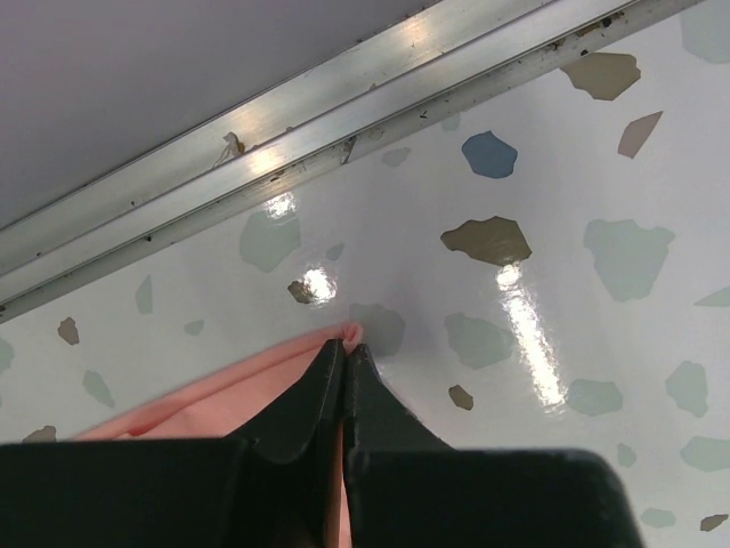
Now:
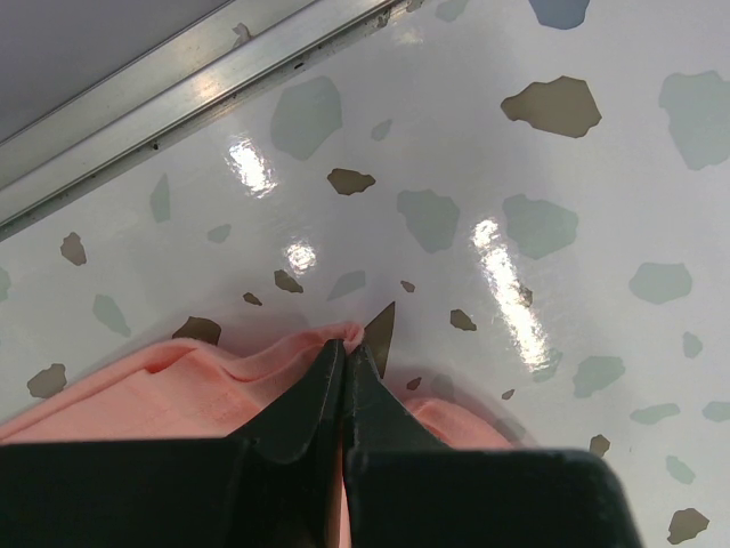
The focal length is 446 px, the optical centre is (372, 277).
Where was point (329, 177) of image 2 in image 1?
[289, 288]
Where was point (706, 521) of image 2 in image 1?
out of view
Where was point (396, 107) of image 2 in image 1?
[348, 234]
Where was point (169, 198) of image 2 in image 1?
[152, 295]
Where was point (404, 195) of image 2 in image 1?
[355, 307]
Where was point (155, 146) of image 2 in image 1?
[148, 239]
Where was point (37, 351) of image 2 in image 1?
[32, 413]
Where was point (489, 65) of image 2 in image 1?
[430, 204]
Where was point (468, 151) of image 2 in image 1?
[412, 273]
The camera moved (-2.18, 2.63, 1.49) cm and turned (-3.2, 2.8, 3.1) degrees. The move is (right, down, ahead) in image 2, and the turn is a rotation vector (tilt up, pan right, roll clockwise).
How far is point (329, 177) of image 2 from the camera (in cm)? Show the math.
Match in image 1: (289, 288)
Lens distortion: small
Without the rotation = (289, 288) rotated by (3.2, -2.8, -3.1) degrees = (266, 268)
Parallax in y = 268 - 177 = 91 px
Pixels from centre = 268 - 277 = -9 px
Depth = (focal length * move down - pixels from centre * move ahead) / parallax = (446 * 2.63 - (-9) * 1.49) / 91 = (1172.98 - (-13.41)) / 91 = 1186.39 / 91 = 13.0 cm
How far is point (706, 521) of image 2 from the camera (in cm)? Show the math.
Match in image 1: out of view, so can't triangulate
Estimated depth ~ 17.3 cm
